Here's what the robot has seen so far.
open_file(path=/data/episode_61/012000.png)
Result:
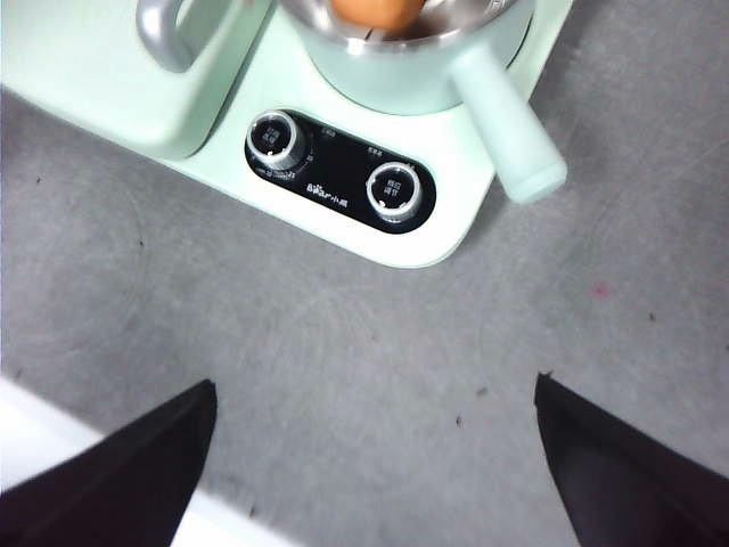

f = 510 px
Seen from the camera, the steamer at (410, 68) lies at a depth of 270 millimeters.
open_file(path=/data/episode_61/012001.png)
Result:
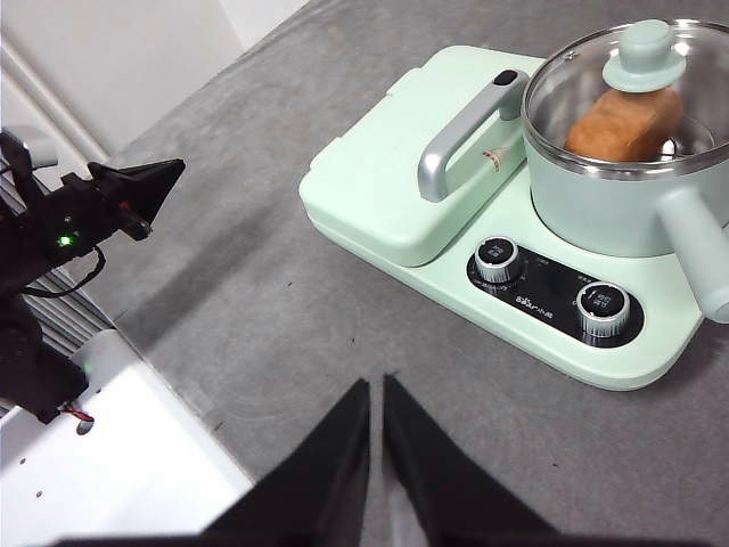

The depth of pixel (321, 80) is 793 millimeters.
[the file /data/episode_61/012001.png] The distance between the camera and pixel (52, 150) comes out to 438 millimeters.
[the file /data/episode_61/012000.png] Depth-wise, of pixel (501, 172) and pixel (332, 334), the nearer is pixel (501, 172).
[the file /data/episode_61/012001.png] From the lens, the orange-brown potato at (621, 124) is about 354 millimeters away.
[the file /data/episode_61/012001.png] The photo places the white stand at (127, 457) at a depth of 478 millimeters.
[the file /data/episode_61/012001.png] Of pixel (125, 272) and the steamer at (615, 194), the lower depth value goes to the steamer at (615, 194).
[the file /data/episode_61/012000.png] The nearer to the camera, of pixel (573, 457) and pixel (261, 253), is pixel (573, 457).
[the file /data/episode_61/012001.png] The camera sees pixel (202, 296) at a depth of 581 millimeters.
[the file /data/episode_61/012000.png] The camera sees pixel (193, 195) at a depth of 412 millimeters.
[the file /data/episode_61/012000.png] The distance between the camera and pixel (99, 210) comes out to 422 millimeters.
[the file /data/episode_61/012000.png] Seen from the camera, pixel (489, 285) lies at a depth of 372 millimeters.
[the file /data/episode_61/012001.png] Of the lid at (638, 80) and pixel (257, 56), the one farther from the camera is pixel (257, 56).
